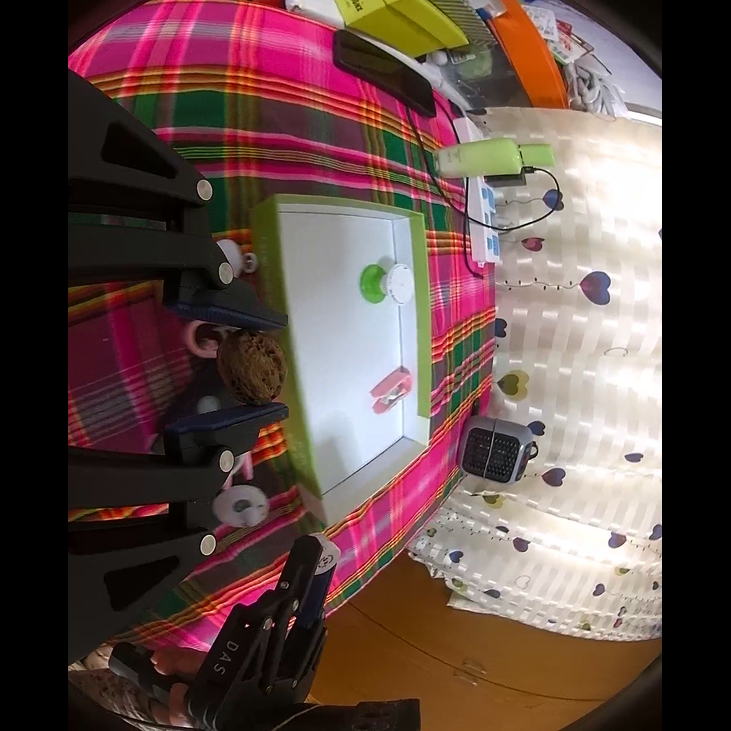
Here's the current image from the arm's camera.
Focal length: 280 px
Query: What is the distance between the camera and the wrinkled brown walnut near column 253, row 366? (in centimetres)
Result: 10.1 centimeters
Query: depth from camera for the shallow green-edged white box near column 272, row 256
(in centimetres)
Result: 14.1 centimeters
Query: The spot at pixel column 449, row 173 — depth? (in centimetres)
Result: 27.7 centimeters
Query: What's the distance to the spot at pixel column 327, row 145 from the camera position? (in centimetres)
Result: 17.3 centimeters
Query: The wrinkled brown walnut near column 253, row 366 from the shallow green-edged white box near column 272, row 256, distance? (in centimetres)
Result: 7.2 centimeters
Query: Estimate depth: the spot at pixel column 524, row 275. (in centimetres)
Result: 45.2 centimeters
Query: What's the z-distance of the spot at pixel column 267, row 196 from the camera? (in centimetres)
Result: 15.4 centimeters
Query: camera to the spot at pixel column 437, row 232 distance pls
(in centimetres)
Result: 29.7 centimeters
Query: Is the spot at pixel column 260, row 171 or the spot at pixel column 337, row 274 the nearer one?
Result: the spot at pixel column 260, row 171
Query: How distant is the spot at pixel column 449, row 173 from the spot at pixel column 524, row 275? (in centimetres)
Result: 28.4 centimeters
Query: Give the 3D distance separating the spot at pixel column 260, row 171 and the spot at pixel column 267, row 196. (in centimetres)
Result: 1.9 centimeters
